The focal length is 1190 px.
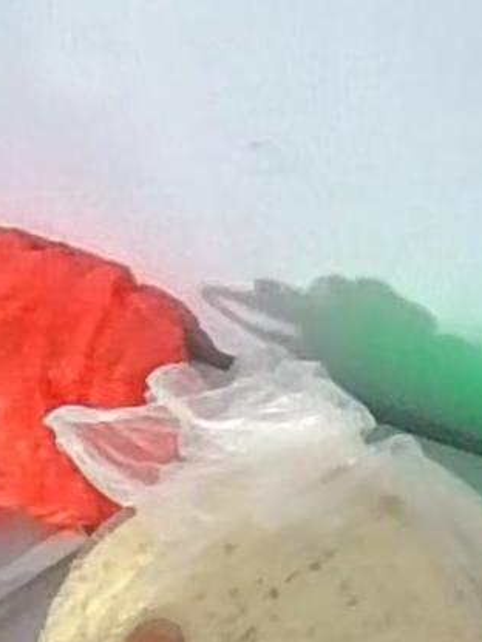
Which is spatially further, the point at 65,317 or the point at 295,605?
the point at 65,317

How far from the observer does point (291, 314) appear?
79.3 cm

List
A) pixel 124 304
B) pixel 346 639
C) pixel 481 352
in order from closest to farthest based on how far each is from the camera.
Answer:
pixel 346 639, pixel 481 352, pixel 124 304

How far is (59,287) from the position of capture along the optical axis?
0.81 meters

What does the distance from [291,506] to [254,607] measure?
2.06 inches

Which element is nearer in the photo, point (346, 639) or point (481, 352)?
point (346, 639)

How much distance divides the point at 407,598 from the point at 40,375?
356 millimetres

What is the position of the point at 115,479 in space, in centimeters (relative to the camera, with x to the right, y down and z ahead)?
(-6.2, 7.8, 58.0)

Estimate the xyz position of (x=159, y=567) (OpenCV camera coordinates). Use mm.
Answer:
(-39, 117, 560)

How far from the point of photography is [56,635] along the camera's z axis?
1.782ft

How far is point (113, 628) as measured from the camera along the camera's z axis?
1.770 feet

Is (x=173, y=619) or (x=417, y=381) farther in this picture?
(x=417, y=381)

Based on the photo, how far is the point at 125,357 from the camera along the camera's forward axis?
31.77 inches

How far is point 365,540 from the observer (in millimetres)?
550

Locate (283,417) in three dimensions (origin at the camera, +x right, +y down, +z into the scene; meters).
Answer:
(0.021, 0.047, 0.573)

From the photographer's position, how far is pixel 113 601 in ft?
1.81

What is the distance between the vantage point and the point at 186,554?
558 mm

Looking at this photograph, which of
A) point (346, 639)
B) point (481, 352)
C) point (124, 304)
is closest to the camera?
point (346, 639)

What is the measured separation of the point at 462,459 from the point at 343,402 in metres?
0.30

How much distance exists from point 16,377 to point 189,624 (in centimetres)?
31.4

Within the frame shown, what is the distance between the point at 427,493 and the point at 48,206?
118.5 centimetres

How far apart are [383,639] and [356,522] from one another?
0.06 m

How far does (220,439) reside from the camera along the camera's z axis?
0.57 meters
